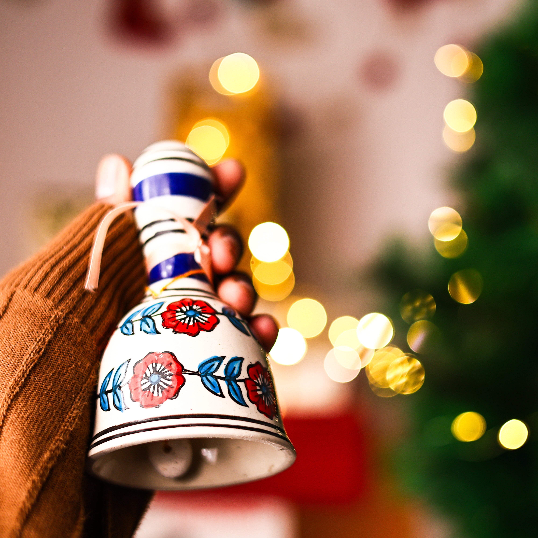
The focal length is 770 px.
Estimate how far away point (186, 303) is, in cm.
30.3
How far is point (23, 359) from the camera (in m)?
0.283
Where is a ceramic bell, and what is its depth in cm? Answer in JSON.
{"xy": [181, 353], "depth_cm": 28.6}
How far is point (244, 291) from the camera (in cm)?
33.1
